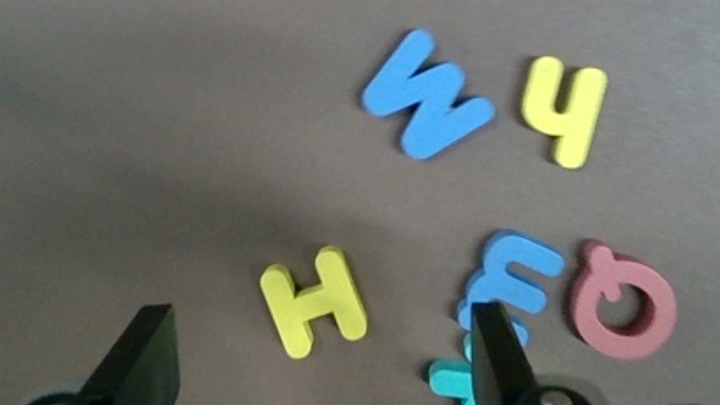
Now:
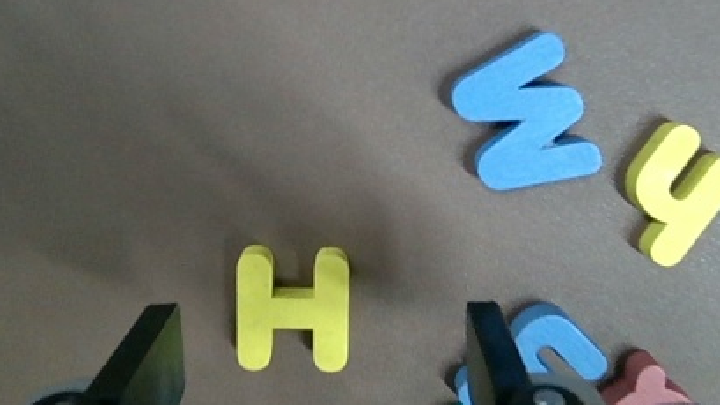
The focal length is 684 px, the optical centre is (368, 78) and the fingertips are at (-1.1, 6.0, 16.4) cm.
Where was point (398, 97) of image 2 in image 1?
[330, 117]
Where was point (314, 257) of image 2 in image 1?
[315, 258]
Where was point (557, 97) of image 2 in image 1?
[441, 74]
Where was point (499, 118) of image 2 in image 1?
[405, 105]
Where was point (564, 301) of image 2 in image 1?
[515, 224]
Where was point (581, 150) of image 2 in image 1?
[474, 105]
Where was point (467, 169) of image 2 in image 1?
[399, 151]
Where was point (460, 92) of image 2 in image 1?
[370, 98]
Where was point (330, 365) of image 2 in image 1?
[355, 334]
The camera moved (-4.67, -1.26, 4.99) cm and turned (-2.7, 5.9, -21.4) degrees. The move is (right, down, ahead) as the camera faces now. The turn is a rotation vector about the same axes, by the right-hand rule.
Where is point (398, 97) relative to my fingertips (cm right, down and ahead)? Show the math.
Match in image 1: (330, 117)
Lens distortion: small
With the camera's turn undone = (330, 117) rotated by (2.7, -5.9, 21.4) degrees = (255, 56)
Shift in x = 255 - 398 = -143 px
Pixels from centre = 255 - 368 = -113 px
Depth = (focal length · move right - pixels from centre · move ahead) / shift = (684 · (-4.67) - (-113) · 4.99) / (-143) = (-3194.28 - (-563.87)) / (-143) = -2630.41 / (-143) = 18.4 cm
Right of the camera = (x - centre x) · depth / focal length = (398 - 368) · 18.4 / 684 = 0.8 cm
Down from the camera = (y - centre y) · depth / focal length = (97 - 78) · 18.4 / 684 = 0.5 cm
From the fingertips = (right, down, depth) - fingertips = (0.8, 0.5, 18.4) - (-1.1, 6.0, 16.4) = (1.9, -5.5, 2.0) cm
Is that point where the fingertips would close? no
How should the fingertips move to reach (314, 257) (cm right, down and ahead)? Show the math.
Match in image 1: (315, 258)
Lens distortion: small
With the camera's turn undone = (315, 258) rotated by (2.7, -5.9, 21.4) degrees = (189, 183)
Shift in x = 189 - 314 = -125 px
Pixels from centre = 189 - 368 = -179 px
Depth = (focal length · move right - pixels from centre · move ahead) / shift = (684 · (-4.67) - (-179) · 4.99) / (-125) = (-3194.28 - (-893.21)) / (-125) = -2301.07 / (-125) = 18.4 cm
Right of the camera = (x - centre x) · depth / focal length = (314 - 368) · 18.4 / 684 = -1.5 cm
Down from the camera = (y - centre y) · depth / focal length = (257 - 78) · 18.4 / 684 = 4.8 cm
From the fingertips = (right, down, depth) - fingertips = (-1.5, 4.8, 18.4) - (-1.1, 6.0, 16.4) = (-0.4, -1.2, 2.0) cm
Is that point where the fingertips would close? no
